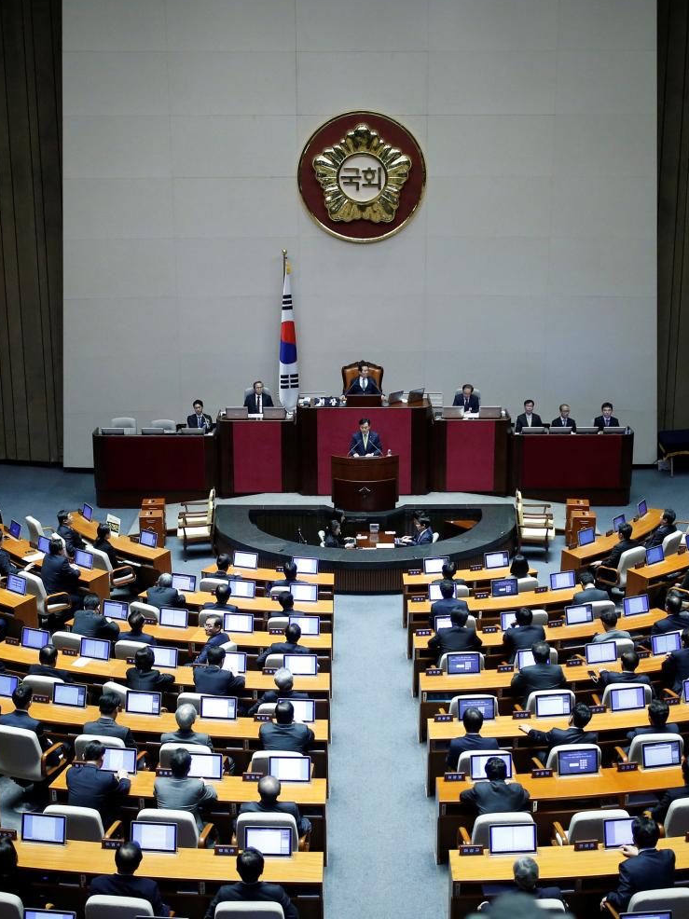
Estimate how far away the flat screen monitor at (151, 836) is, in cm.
685.2
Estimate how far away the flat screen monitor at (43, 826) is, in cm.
692.2
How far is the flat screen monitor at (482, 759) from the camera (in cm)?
784.0
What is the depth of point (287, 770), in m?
7.86
